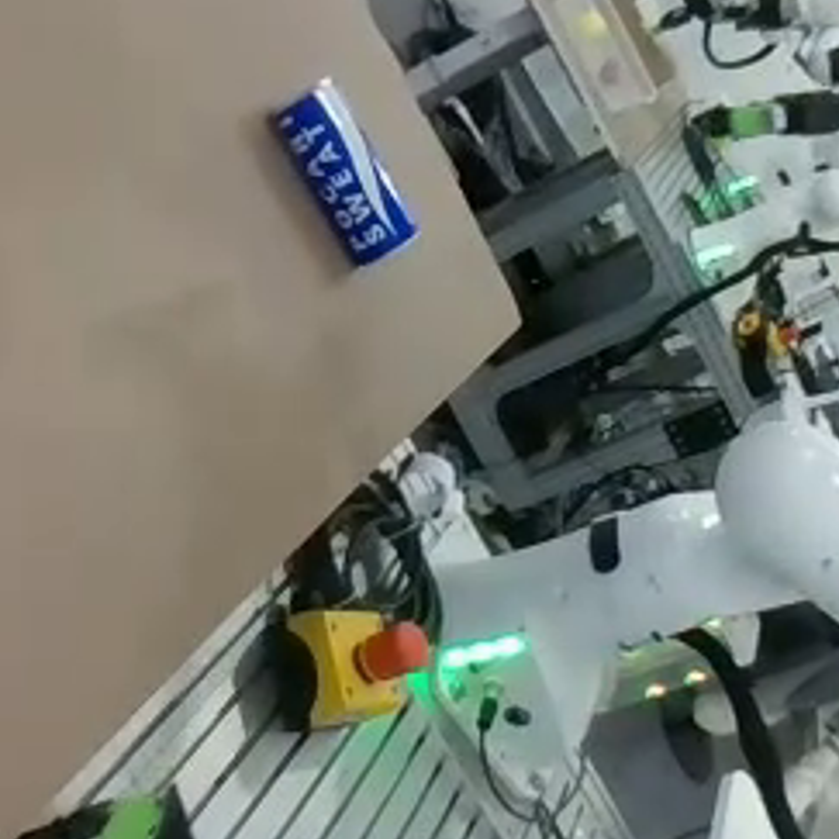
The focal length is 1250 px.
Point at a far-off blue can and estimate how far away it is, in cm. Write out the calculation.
Position in the image: (319, 136)
Opposite edges: (299, 99), (391, 253)
Apparent span = sqrt((391 - 299)**2 + (253 - 99)**2) = 179 px
Physical span ~ 13.1 cm
Distance from the camera = focal length * physical span / apparent span = 1250 * 13.1 / 179 = 91.5 cm
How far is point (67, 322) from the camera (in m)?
0.606
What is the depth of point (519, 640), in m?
1.020
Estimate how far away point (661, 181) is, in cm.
262.6
